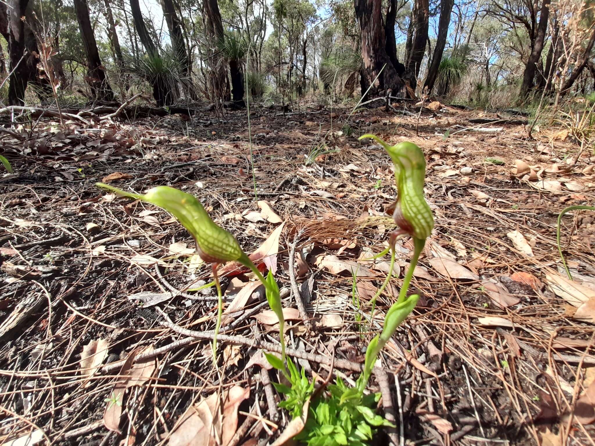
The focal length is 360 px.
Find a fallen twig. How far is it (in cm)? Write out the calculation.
Position in the image: (296, 288)
Opposite edges: (295, 235), (308, 330)
Apparent size = sqrt((308 - 295)^2 + (330 - 235)^2) = 96 px
True size ≈ 6.4 cm
Depth = focal length * true size / apparent size = 360 * 6.4 / 96 = 24.0 cm
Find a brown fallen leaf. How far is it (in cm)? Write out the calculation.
Position in the image: (125, 382)
Opposite edges: (105, 426), (150, 345)
Apparent size = sqrt((150 - 105)^2 + (426 - 345)^2) = 93 px
True size ≈ 5.1 cm
Depth = focal length * true size / apparent size = 360 * 5.1 / 93 = 19.7 cm
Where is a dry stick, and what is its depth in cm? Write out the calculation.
Position in the image: (266, 347)
Opposite edges: (160, 323), (360, 368)
Apparent size = sqrt((360 - 160)^2 + (368 - 323)^2) = 205 px
True size ≈ 11.9 cm
Depth = focal length * true size / apparent size = 360 * 11.9 / 205 = 20.9 cm
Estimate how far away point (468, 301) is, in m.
0.244
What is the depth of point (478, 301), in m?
0.244
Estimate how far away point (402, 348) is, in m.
0.209
